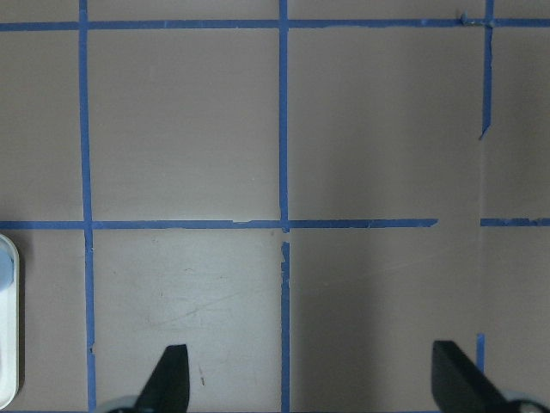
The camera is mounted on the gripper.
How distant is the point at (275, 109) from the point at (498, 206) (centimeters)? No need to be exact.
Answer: 29 cm
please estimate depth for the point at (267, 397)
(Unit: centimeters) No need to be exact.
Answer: 50 cm
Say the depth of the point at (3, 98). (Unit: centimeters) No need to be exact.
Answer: 48 cm
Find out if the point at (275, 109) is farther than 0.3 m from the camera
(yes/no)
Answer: yes
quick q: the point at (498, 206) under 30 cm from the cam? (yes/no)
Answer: no
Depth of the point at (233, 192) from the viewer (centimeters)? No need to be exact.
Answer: 48 cm
